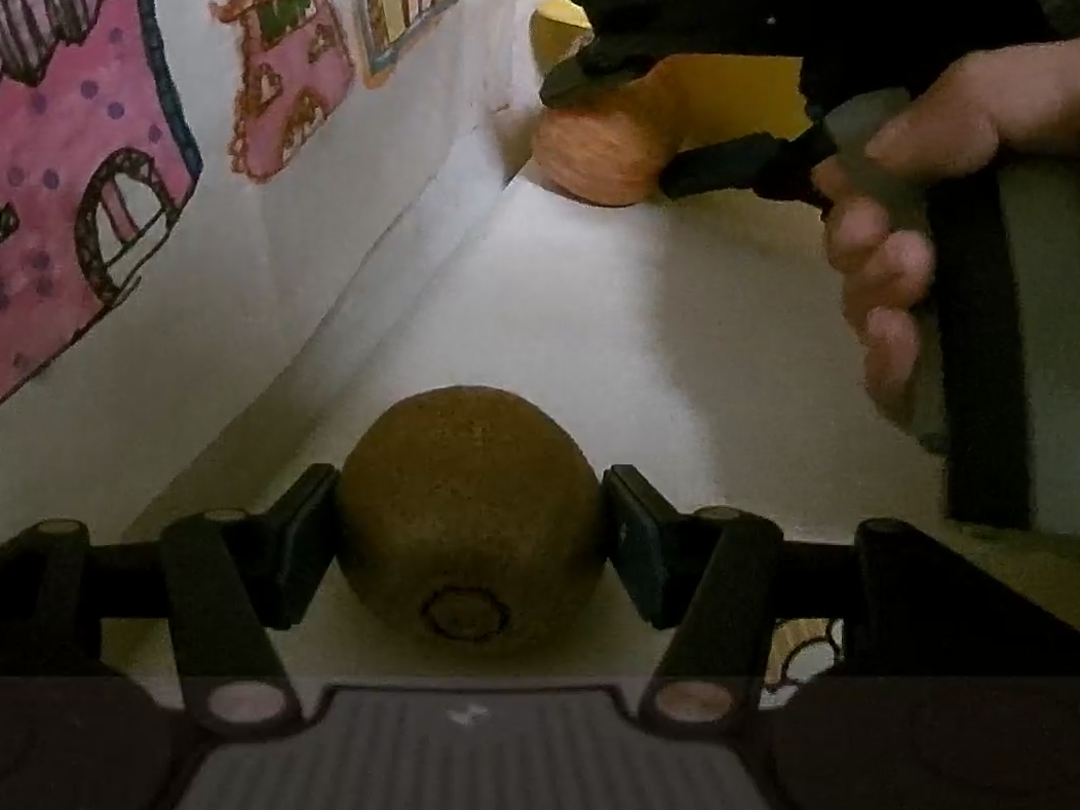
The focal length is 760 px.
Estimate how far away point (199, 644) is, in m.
0.069
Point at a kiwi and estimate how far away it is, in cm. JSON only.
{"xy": [466, 499], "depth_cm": 12.0}
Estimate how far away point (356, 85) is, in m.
0.192
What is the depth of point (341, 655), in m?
0.155
